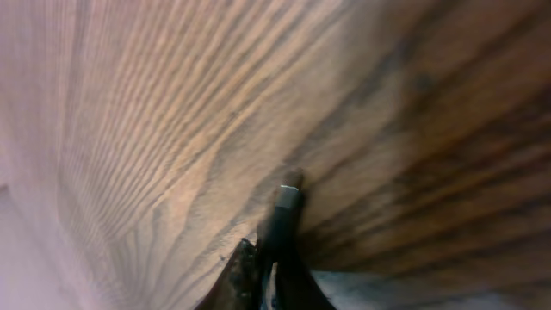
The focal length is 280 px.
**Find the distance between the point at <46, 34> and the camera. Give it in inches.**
roughly 6.2 inches

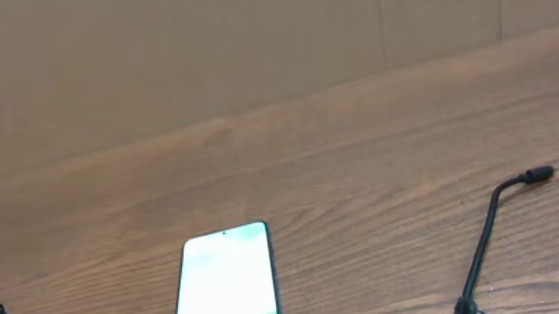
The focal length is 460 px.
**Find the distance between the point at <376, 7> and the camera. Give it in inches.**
roughly 23.0 inches

